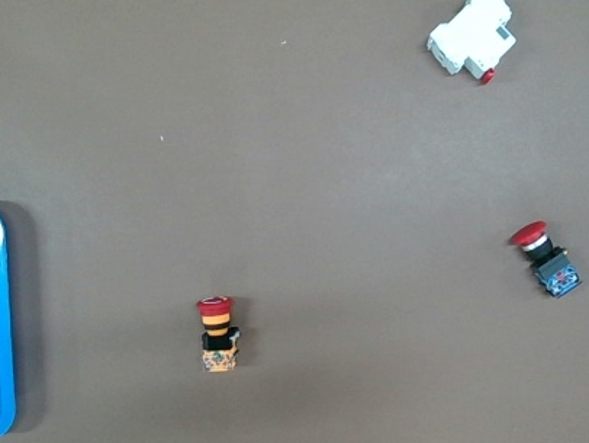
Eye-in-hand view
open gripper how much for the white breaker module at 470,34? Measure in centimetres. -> 8.5 centimetres
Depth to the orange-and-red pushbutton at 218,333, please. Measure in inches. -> 23.6 inches
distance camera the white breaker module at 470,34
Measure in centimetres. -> 55.9 centimetres
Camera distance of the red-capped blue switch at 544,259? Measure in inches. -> 23.4 inches
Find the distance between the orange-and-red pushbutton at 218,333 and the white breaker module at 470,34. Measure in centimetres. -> 40.3 centimetres
